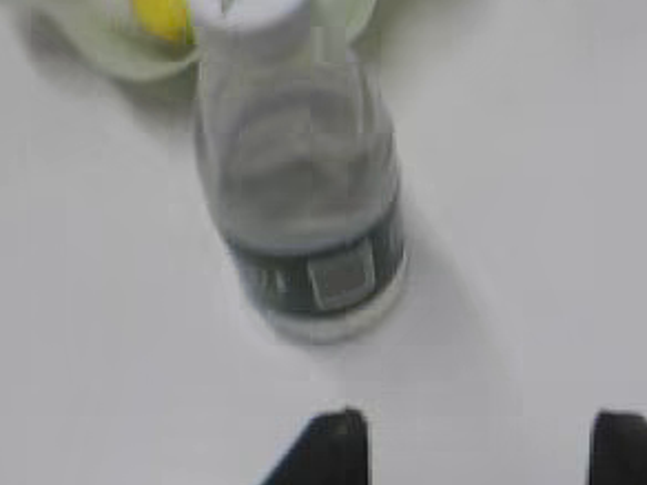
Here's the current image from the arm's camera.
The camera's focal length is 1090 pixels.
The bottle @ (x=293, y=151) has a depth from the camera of 0.291 m.
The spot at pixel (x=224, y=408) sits 0.384 m from the camera.
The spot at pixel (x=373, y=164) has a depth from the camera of 0.303 m.
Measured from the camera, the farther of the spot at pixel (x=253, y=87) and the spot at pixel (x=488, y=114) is the spot at pixel (x=488, y=114).
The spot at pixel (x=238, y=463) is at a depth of 0.375 m.
